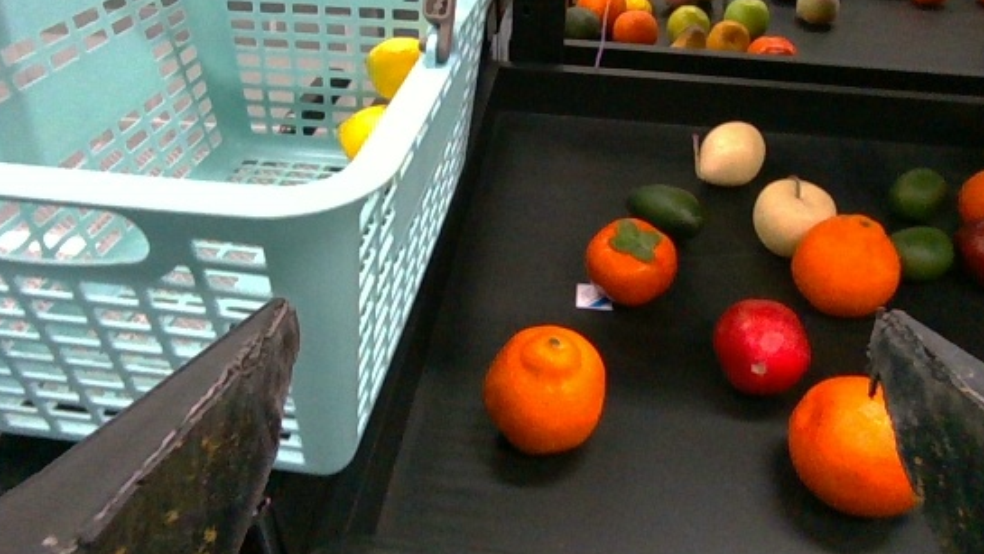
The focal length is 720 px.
Q1. To blur out the red apple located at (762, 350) for privacy, which half of the image can stay sharp, left or right?
1. right
2. left
A1. 2

Q2. If the camera pans left, will the red apple drift toward the middle of the frame?
1. yes
2. no
A2. 2

